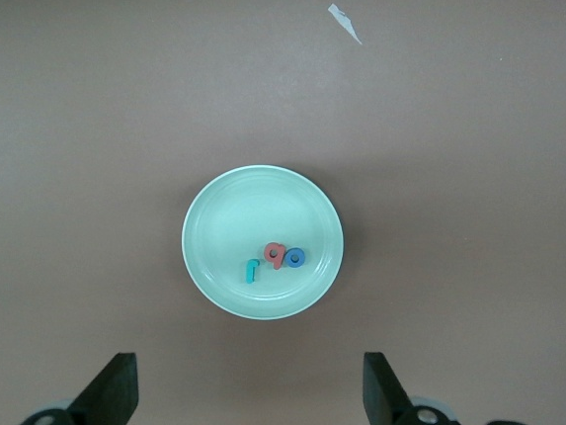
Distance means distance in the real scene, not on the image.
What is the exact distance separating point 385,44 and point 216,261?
0.328 meters

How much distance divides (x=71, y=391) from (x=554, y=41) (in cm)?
77.2

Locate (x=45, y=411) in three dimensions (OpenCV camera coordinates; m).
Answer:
(-0.066, 0.055, 0.104)

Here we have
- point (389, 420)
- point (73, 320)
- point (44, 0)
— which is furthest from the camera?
point (73, 320)

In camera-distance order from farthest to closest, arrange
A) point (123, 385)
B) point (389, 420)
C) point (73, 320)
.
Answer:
point (73, 320), point (123, 385), point (389, 420)

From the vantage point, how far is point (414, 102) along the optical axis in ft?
1.477

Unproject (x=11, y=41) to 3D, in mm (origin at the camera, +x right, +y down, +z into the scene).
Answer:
(-321, -203, 444)

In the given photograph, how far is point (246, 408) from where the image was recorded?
54.6 cm

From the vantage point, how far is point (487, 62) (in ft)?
1.440

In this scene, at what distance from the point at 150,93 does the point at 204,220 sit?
0.166 metres

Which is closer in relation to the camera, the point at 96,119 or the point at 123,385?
the point at 123,385

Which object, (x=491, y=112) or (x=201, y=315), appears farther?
(x=201, y=315)

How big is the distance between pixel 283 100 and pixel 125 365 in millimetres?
372

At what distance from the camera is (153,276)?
50.5 cm

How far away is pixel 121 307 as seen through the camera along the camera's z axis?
0.516 m

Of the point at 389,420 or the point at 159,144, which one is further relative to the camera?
the point at 159,144

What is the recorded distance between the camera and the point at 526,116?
0.451 meters

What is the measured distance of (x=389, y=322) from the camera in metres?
0.513

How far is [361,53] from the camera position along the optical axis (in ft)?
1.444

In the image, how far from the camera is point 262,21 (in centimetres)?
43.5

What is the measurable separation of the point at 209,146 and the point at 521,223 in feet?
1.305

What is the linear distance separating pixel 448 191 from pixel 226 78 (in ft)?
0.987

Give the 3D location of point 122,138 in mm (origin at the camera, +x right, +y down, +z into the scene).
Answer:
(-197, -91, 466)
